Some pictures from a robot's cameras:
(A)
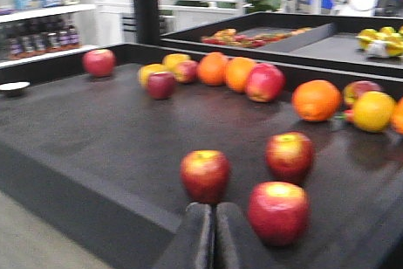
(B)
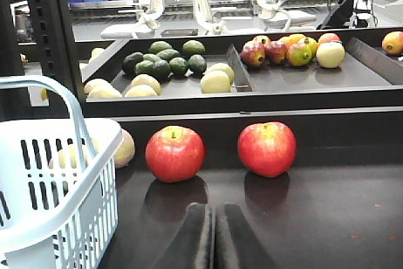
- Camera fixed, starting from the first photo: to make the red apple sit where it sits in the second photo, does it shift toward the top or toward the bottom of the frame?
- toward the bottom
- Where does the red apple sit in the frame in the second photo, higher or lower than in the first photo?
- lower
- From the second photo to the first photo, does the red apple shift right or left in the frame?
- right
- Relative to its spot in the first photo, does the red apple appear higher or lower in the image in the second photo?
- lower
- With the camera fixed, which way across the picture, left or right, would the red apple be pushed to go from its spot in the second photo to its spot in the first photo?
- right
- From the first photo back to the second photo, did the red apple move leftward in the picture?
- yes
